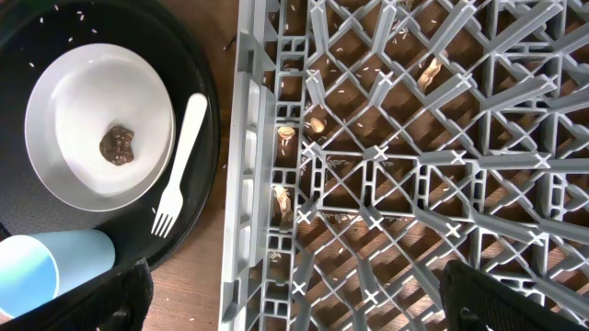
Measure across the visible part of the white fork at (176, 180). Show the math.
Actual size: about 16.4 cm
Edge pixels: (161, 236), (201, 95)
Size in the image = sqrt((201 - 161)^2 + (236 - 95)^2) = 147 px
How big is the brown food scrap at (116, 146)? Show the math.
Actual size: about 4.6 cm
Edge pixels: (116, 125), (116, 165)
Size in the image = 165 - 125 = 40 px
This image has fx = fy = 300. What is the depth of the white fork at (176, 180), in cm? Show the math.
Depth = focal length * actual size / size in the image = 300 * 16.4 / 147 = 33.5 cm
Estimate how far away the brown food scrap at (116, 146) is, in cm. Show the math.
Depth = focal length * actual size / size in the image = 300 * 4.6 / 40 = 34.5 cm
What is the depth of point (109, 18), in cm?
35.1
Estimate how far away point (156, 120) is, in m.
0.336
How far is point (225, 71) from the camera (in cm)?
33.2
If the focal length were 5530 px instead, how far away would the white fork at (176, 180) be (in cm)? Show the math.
Depth = focal length * actual size / size in the image = 5530 * 16.4 / 147 = 617.0 cm
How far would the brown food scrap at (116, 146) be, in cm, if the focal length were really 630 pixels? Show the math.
Depth = focal length * actual size / size in the image = 630 * 4.6 / 40 = 72.5 cm
